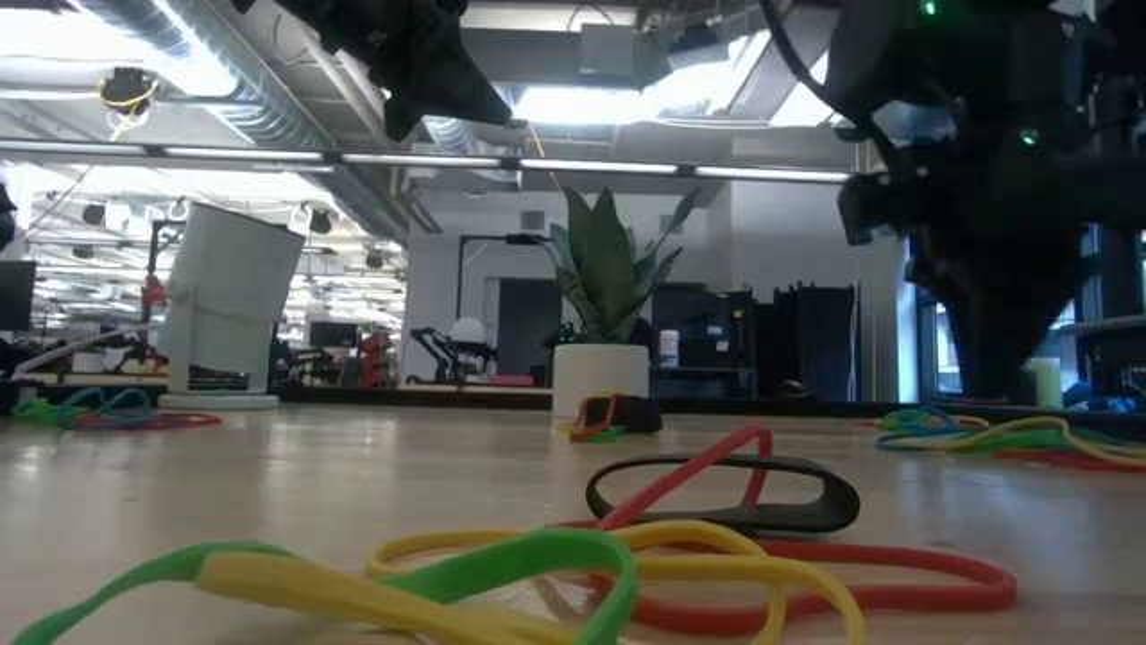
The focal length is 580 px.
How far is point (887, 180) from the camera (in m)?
0.309
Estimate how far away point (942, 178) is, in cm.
30.9
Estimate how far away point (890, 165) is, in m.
0.306
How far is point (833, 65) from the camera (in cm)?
32.9
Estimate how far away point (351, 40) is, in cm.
41.7
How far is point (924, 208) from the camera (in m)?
0.316
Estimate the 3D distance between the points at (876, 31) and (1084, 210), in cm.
12.9
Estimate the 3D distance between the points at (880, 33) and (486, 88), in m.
0.264
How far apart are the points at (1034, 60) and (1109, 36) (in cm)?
6.3
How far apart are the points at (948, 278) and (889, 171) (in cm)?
8.7
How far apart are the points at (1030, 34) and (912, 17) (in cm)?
7.6
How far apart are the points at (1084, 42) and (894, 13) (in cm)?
13.1
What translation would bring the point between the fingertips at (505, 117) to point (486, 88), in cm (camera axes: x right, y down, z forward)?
-1.3, -1.7, -1.2
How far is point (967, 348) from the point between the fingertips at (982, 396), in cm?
2.9
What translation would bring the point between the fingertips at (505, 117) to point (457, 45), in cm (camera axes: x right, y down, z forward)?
-3.3, -4.4, -2.3
